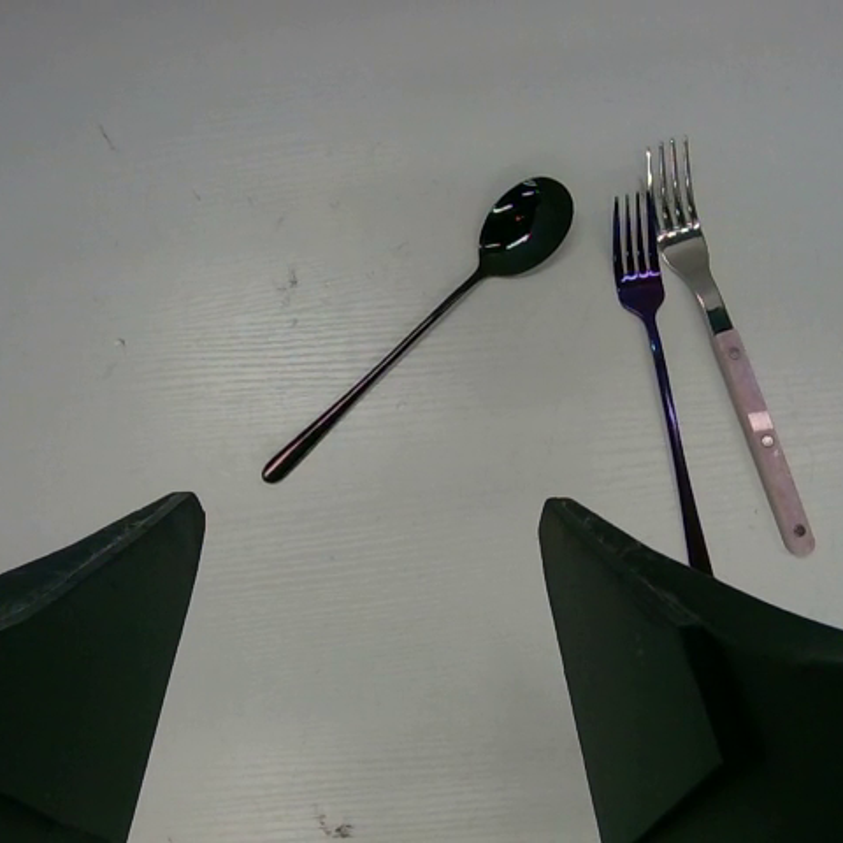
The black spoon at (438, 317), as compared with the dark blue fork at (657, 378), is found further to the left in the image.
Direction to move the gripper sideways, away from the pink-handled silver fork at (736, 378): left.
